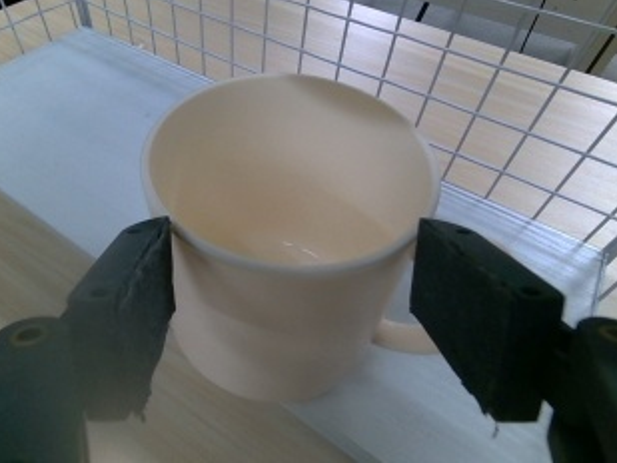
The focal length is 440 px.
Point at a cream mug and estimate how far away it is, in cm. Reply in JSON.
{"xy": [288, 170], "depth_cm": 18.4}
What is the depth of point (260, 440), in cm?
17.1
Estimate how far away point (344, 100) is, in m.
0.16
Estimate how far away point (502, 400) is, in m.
0.07
